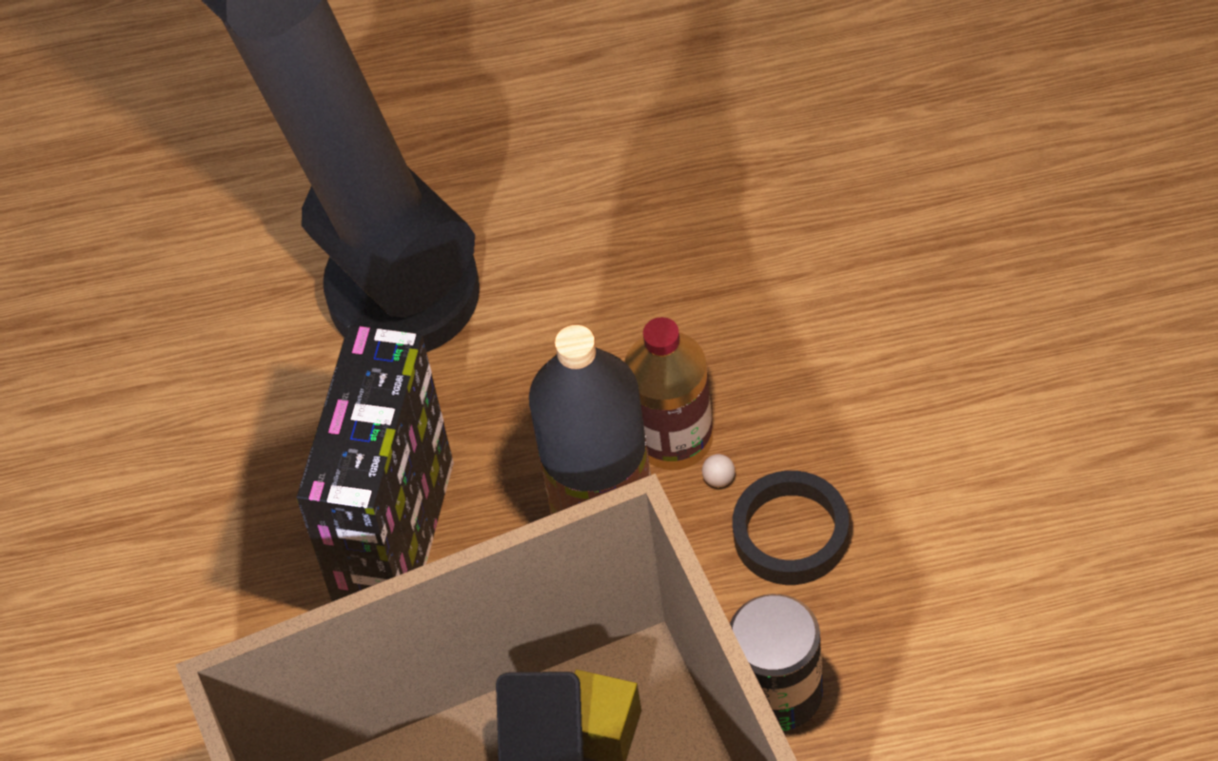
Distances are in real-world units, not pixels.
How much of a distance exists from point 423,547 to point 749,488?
0.927 ft

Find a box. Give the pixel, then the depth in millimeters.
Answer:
(376, 463), 2429 millimeters

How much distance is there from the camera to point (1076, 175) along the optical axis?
2.775m

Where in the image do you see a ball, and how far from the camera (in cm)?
(717, 470), 261.0 cm

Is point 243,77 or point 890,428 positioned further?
point 243,77

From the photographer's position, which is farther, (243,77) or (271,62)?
(243,77)

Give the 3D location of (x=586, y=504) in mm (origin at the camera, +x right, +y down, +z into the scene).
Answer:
(-17, 97, 2379)

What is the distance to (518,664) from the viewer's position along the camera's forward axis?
2.522 meters

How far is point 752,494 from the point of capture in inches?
102.27

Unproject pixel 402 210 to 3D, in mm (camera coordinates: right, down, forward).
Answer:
(-176, -145, 2600)

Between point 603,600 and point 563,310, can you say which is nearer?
point 603,600

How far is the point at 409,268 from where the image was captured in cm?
263.2

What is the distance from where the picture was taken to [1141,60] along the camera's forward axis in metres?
2.839

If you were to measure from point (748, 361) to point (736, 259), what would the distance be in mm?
111

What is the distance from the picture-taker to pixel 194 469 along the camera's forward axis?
2685 millimetres

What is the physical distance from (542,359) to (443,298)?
4.09 inches

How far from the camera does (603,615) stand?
2.513 meters

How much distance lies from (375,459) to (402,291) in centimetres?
25.9

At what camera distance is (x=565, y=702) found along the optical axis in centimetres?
243.4
